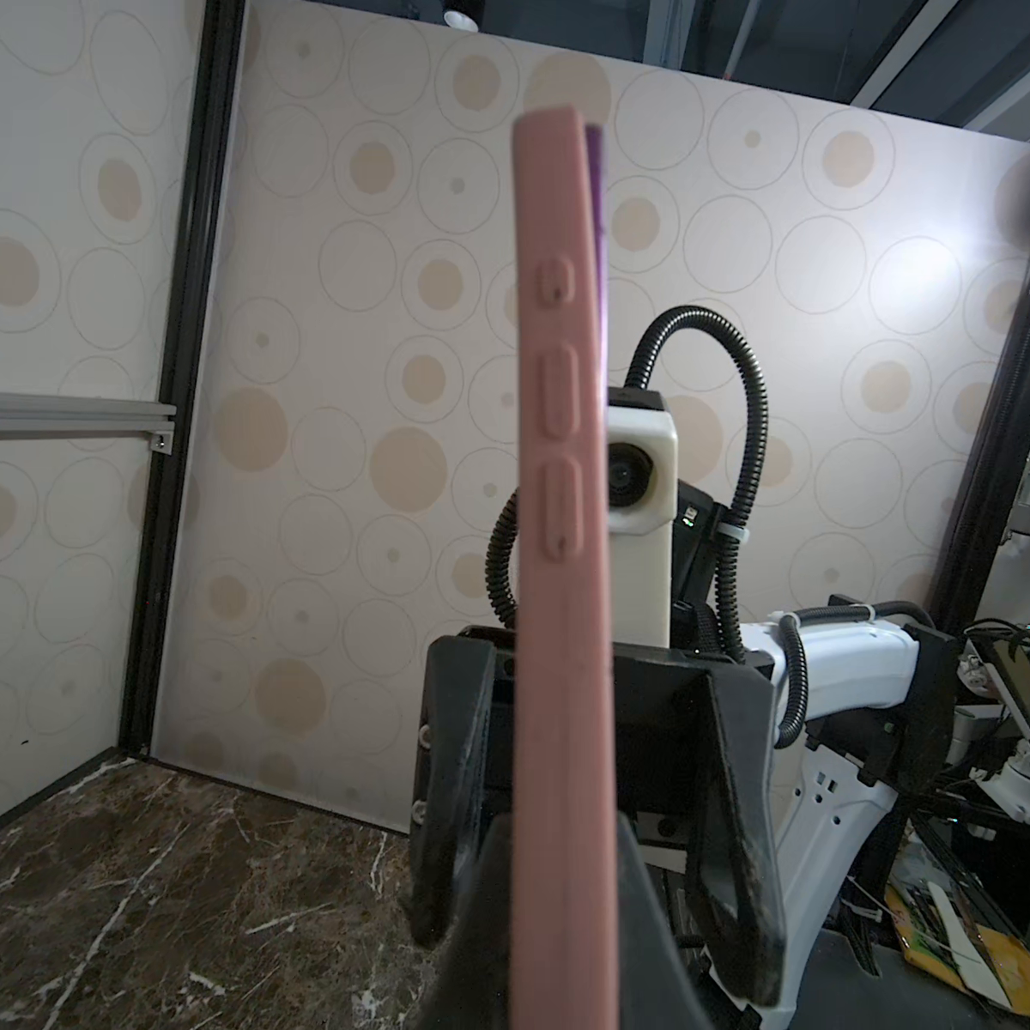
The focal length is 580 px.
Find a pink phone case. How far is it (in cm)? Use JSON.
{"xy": [564, 881], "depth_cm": 5.9}
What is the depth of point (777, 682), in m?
0.35
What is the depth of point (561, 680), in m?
0.06
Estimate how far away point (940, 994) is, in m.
0.69
